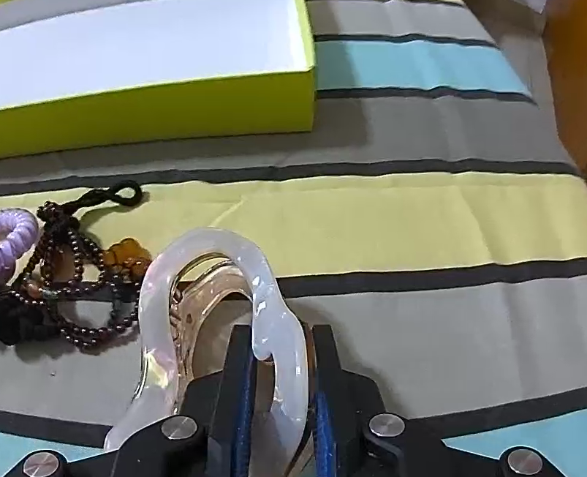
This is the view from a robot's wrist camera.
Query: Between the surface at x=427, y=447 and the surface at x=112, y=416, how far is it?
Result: They're about 99mm apart.
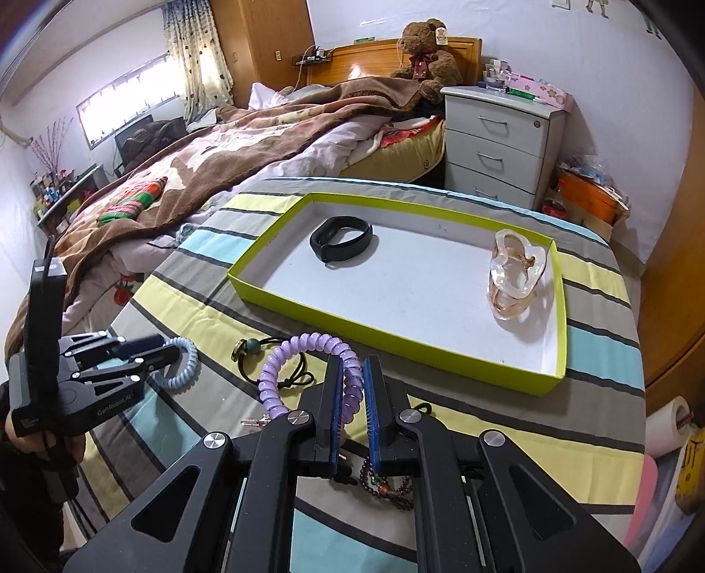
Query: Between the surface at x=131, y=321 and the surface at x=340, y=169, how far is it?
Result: They're about 644mm apart.
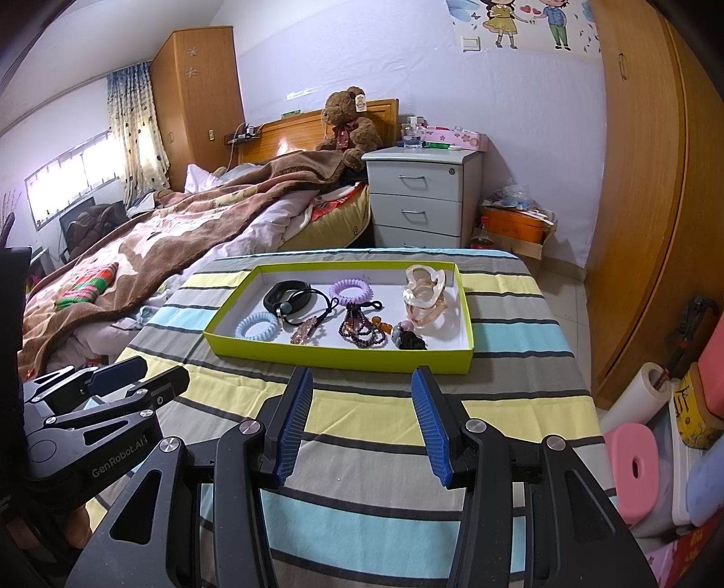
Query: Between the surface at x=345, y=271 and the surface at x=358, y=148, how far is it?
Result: They're about 956mm apart.
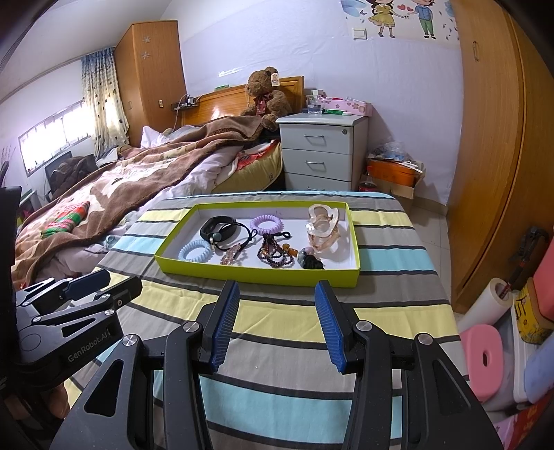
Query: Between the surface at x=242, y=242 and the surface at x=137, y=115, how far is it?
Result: They're about 2369mm apart.
